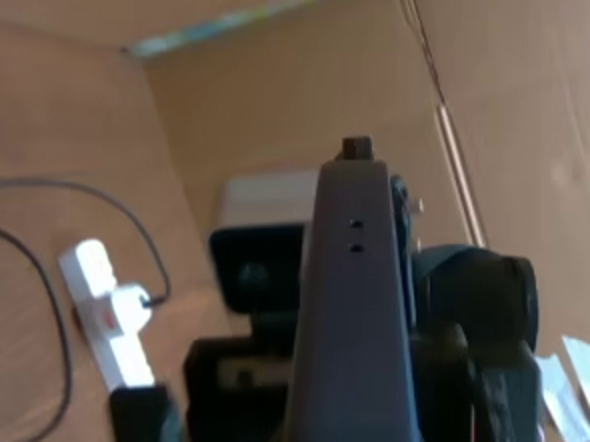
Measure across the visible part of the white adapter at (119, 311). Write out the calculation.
Actual size ≈ 6.8 cm
Edges: (83, 325), (147, 302)
Apparent size = √((147 - 83)² + (325 - 302)²) = 68 px
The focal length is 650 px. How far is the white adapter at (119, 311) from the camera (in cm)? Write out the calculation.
Depth = focal length × actual size / apparent size = 650 × 6.8 / 68 = 65.0 cm
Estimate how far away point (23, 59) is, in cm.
72.3
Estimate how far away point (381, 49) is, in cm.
101.1
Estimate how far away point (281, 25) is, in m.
1.02
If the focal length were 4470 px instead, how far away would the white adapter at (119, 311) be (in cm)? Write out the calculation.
Depth = focal length × actual size / apparent size = 4470 × 6.8 / 68 = 447.0 cm
